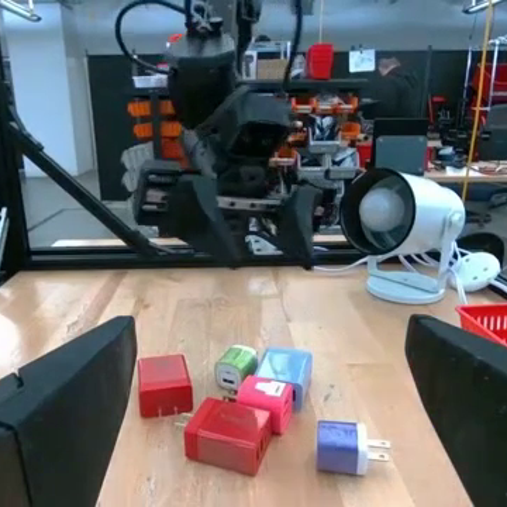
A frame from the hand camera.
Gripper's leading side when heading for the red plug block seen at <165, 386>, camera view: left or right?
Left.
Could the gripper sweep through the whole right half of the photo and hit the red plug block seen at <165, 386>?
No.
